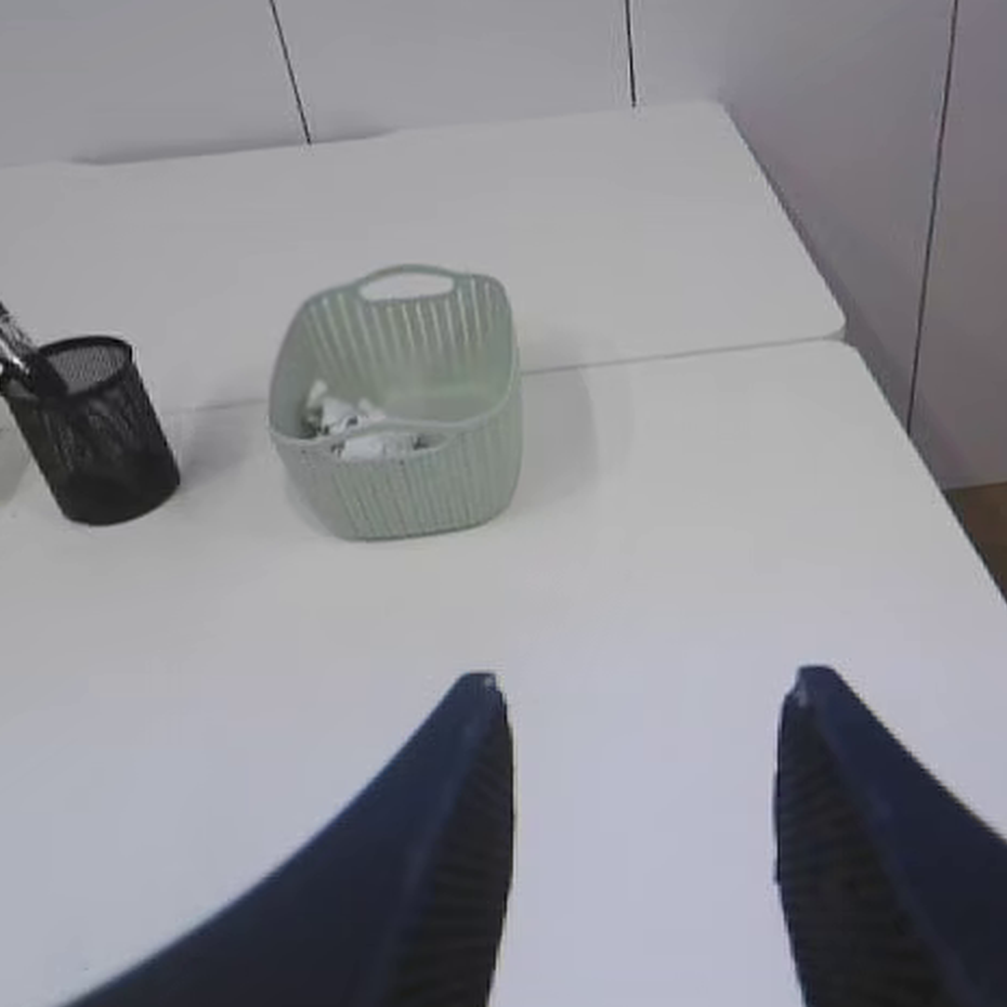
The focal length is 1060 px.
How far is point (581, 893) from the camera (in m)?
0.482
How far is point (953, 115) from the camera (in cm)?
135.2
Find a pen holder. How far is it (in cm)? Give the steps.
Pixel: (96, 438)
Endpoints: (52, 345), (140, 515)
Size in the image = √((140 − 52)² + (515 − 345)²) = 191 px
True size ≈ 12.6 cm
Distance = focal length × true size / size in the image = 1060 × 12.6 / 191 = 69.9 cm
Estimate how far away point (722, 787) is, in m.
0.522
